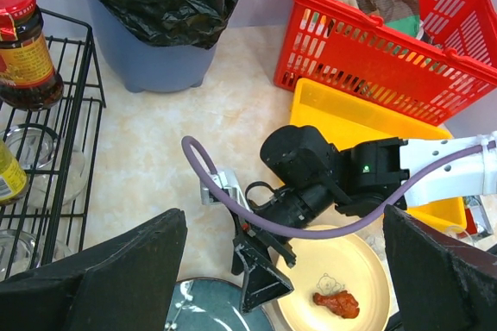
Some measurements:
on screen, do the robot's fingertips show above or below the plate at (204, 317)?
above
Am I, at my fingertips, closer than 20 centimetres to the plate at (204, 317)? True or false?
false
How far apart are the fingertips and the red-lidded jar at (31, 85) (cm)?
36.0 centimetres
